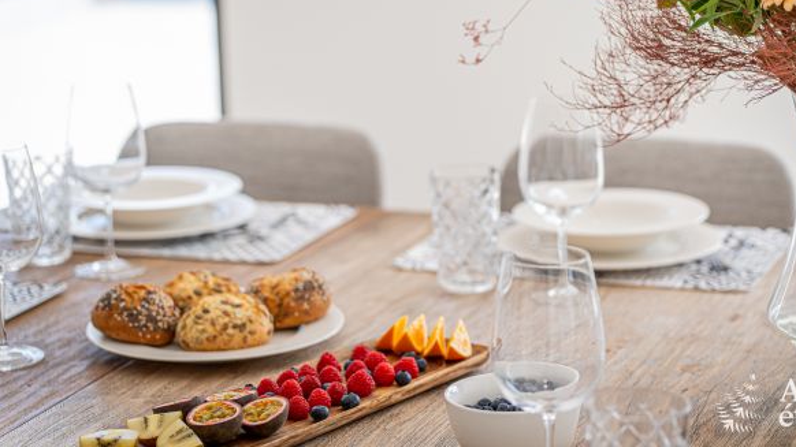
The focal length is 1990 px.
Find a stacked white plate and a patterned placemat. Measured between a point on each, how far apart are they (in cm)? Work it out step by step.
Stacked white plate: at (625, 230), depth: about 230.9 cm
Patterned placemat: at (691, 275), depth: about 228.6 cm
Difference across the image: about 9.0 cm
Depth difference = 230.9 - 228.6 = 2.3 cm
Total distance = sqrt(difference across the image^2 + depth difference^2) = sqrt(9.0^2 + 2.3^2) = 9.3 cm
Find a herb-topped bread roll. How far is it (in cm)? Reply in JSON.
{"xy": [224, 323], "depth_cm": 200.8}
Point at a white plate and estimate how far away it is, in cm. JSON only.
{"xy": [256, 351], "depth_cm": 200.0}
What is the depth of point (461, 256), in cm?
225.7
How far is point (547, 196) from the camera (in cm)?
222.8
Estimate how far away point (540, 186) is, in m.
2.228
